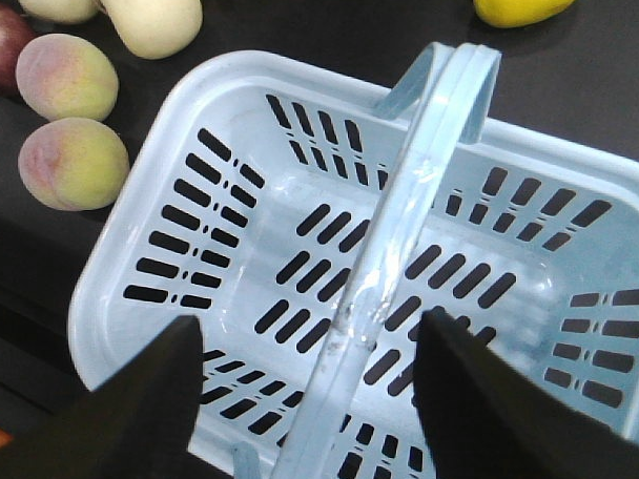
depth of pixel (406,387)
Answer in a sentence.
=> It's about 0.370 meters away.
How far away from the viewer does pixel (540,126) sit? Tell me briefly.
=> Depth: 0.391 meters.
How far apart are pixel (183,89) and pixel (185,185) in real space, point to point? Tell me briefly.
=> 0.061 meters
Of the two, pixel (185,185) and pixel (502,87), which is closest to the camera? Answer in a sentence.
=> It looks like pixel (185,185) is nearer.
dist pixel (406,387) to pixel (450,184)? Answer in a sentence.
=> They're about 0.150 meters apart.
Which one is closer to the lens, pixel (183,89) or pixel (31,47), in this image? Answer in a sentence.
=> Pixel (183,89) is in front.
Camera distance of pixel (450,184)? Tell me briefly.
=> Around 0.310 meters.
